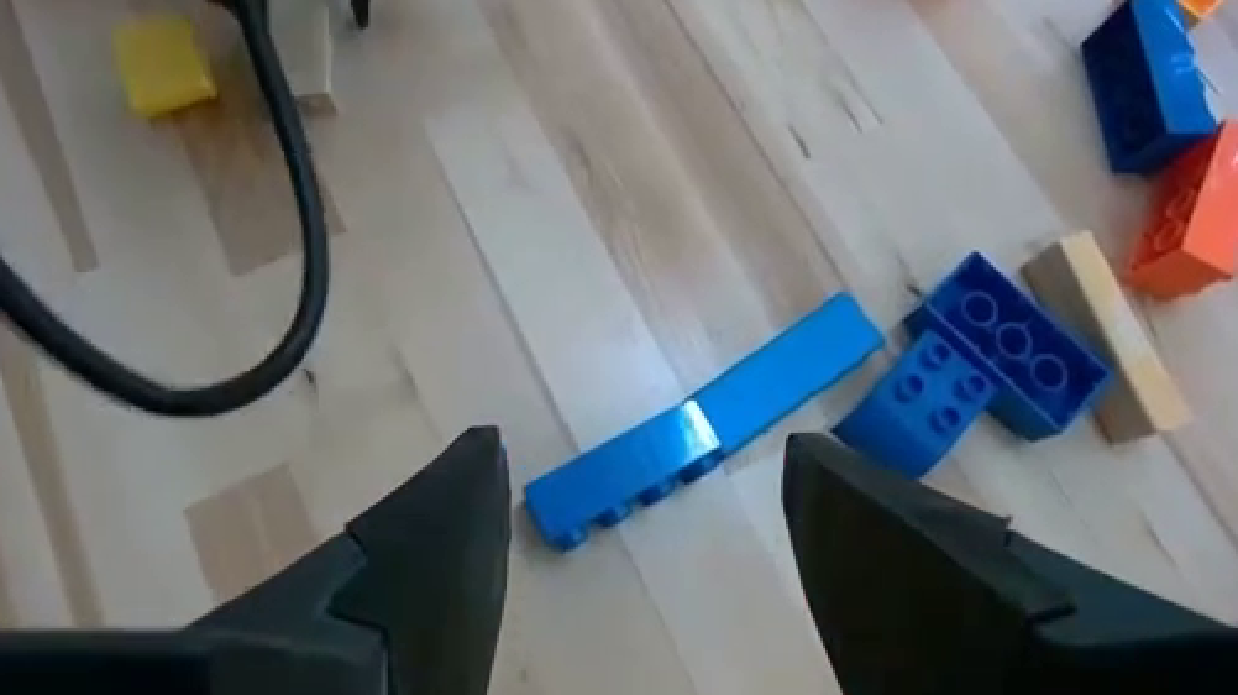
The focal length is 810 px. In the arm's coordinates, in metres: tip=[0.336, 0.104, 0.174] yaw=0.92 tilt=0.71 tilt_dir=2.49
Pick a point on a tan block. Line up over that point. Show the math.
Tan block: pixel (1140, 409)
Spot straight below the gripper: (607, 556)
Offset right in the image ~ 0.186 m
Offset up in the image ~ 0.049 m
Image right, in the arm's axes = (cos(yaw), sin(yaw)) = (cos(0.92), sin(0.92)) = (0.606, 0.796)
Image up, in the arm's axes = (-sin(yaw), cos(yaw)) = (-0.796, 0.606)
Move = offset right * image right + offset up * image up = 0.186 * (0.606, 0.796) + 0.049 * (-0.796, 0.606) = (0.074, 0.178) m
New position = tip + move = (0.336, 0.104) + (0.074, 0.178) = (0.410, 0.282) m
Distance to move = sqrt(0.074**2 + 0.178**2) = 0.193 m
Lined up already (within 0.02 m)? 0.193 >= 0.02, so no
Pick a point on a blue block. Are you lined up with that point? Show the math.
Blue block: pixel (1140, 60)
Spot straight below the gripper: (607, 556)
Offset right in the image ~ 0.213 m
Offset up in the image ~ 0.190 m
Image right, in the arm's axes = (cos(yaw), sin(yaw)) = (cos(0.92), sin(0.92)) = (0.606, 0.796)
Image up, in the arm's axes = (-sin(yaw), cos(yaw)) = (-0.796, 0.606)
Move = offset right * image right + offset up * image up = 0.213 * (0.606, 0.796) + 0.190 * (-0.796, 0.606) = (-0.022, 0.285) m
New position = tip + move = (0.336, 0.104) + (-0.022, 0.285) = (0.314, 0.389) m
Distance to move = sqrt((-0.022)**2 + 0.285**2) = 0.286 m
Lined up (within 0.02 m)? 0.286 >= 0.02, so no
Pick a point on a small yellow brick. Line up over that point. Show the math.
Small yellow brick: pixel (161, 63)
Spot straight below the gripper: (607, 556)
Offset right in the image ~ -0.173 m
Offset up in the image ~ 0.179 m
Image right, in the arm's axes = (cos(yaw), sin(yaw)) = (cos(0.92), sin(0.92)) = (0.606, 0.796)
Image up, in the arm's axes = (-sin(yaw), cos(yaw)) = (-0.796, 0.606)
Move = offset right * image right + offset up * image up = -0.173 * (0.606, 0.796) + 0.179 * (-0.796, 0.606) = (-0.247, -0.029) m
New position = tip + move = (0.336, 0.104) + (-0.247, -0.029) = (0.089, 0.075) m
Distance to move = sqrt((-0.247)**2 + (-0.029)**2) = 0.249 m
Lined up already (within 0.02 m)? 0.249 >= 0.02, so no
